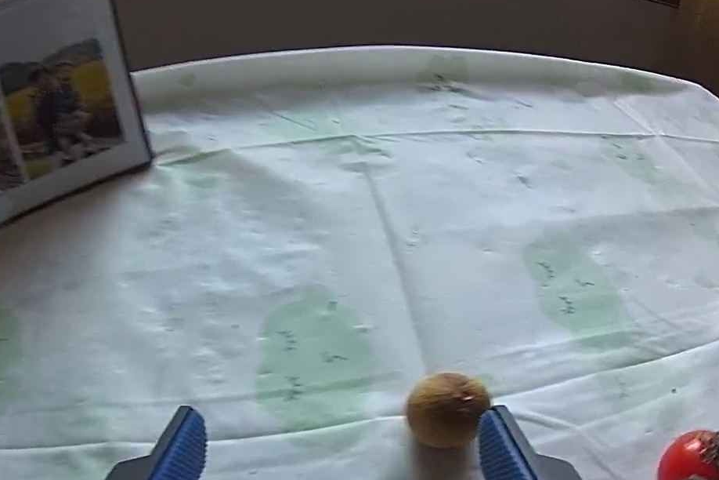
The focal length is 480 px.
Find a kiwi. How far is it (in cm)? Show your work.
Location: (448, 409)
Endpoints: (448, 372), (448, 449)
Size in the image = 449 - 372 = 77 px
Actual size: about 2.5 cm
Depth = focal length * actual size / size in the image = 480 * 2.5 / 77 = 15.6 cm
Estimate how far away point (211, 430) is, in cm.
16.2
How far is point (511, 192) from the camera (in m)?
0.26
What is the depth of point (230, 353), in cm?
18.5
